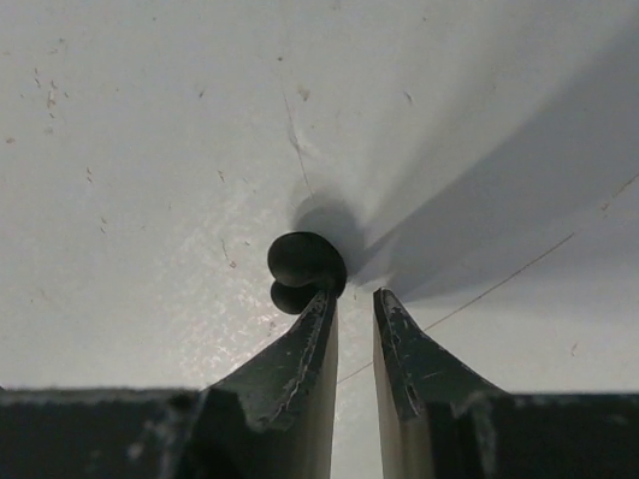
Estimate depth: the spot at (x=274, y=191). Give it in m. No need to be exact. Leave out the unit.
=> 0.15
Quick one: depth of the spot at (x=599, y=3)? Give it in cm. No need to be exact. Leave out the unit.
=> 9
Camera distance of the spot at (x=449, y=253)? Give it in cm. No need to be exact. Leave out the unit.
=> 14
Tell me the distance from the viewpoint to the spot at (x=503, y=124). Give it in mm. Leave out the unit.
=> 113
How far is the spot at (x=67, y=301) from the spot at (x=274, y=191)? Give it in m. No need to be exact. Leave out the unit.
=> 0.12
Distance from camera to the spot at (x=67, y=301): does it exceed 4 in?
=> Yes.
